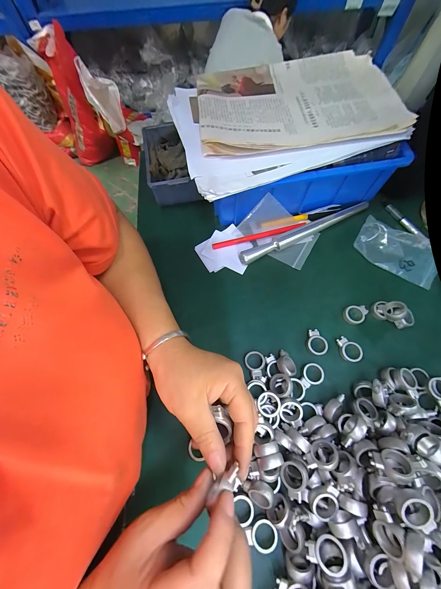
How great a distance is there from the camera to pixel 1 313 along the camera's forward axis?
11.2cm

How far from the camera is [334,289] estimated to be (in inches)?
13.19

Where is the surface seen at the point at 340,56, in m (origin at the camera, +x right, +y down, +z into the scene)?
(0.190, -0.377, 0.360)

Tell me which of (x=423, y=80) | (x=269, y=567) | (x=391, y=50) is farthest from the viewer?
(x=391, y=50)

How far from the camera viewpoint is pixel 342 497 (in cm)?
21.6

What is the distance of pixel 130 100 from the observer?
1.89 m

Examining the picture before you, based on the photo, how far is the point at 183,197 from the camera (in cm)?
39.3

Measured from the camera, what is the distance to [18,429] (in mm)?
121

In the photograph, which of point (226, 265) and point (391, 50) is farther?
point (391, 50)

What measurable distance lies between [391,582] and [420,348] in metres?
0.24

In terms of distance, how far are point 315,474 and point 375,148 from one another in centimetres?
40.5

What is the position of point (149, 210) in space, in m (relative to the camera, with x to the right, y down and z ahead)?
(-0.122, -0.143, 0.388)

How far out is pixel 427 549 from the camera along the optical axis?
0.19 meters

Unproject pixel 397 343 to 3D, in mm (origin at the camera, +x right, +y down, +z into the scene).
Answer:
(239, 66, 307)

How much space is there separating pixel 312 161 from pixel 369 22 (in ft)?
5.22

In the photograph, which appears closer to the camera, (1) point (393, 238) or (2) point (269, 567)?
(2) point (269, 567)

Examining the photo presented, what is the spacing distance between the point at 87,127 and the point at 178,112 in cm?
181.4

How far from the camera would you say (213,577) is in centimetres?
12.6

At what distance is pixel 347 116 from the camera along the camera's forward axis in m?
0.31

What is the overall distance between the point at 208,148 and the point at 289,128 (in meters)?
0.12

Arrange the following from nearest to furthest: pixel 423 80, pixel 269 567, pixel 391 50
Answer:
pixel 269 567 < pixel 423 80 < pixel 391 50

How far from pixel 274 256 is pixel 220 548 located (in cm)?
32.0

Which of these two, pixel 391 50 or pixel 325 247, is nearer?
pixel 325 247
